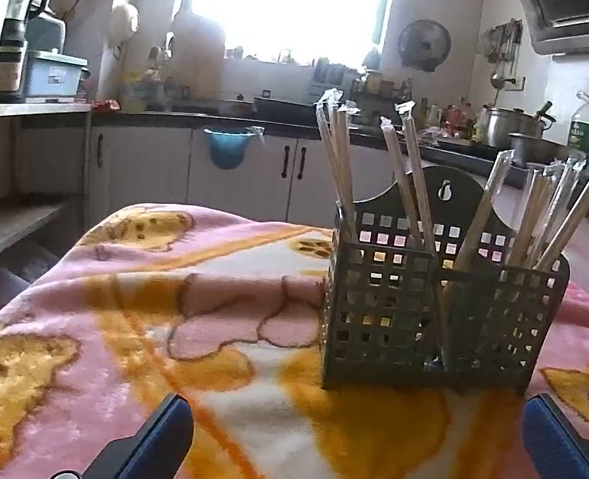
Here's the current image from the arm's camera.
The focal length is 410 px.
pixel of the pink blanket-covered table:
(93, 397)
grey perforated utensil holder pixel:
(437, 318)
